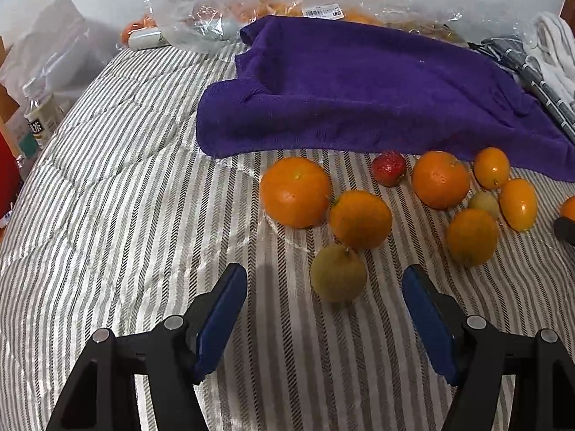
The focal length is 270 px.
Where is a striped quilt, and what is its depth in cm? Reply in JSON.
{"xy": [130, 200], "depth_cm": 14.5}
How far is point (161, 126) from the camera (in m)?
0.19
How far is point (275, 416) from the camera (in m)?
0.09
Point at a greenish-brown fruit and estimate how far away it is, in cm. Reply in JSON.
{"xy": [338, 273], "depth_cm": 11.6}
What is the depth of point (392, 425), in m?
0.09
